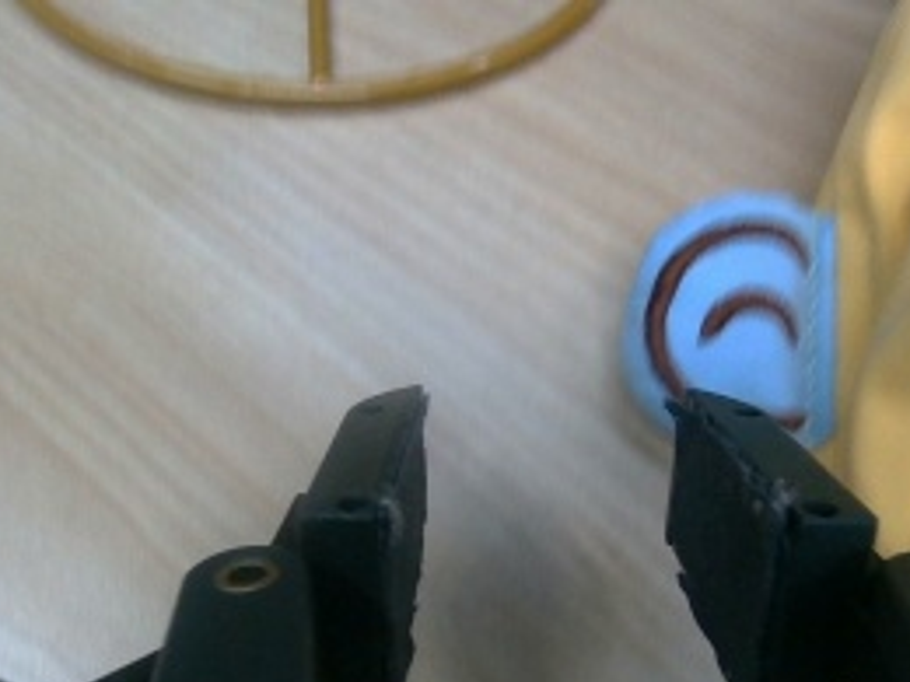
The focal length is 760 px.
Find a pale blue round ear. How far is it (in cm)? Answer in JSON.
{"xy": [729, 309], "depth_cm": 12.3}
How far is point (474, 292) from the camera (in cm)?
14.4
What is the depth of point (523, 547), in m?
0.124
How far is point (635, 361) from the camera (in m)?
0.128
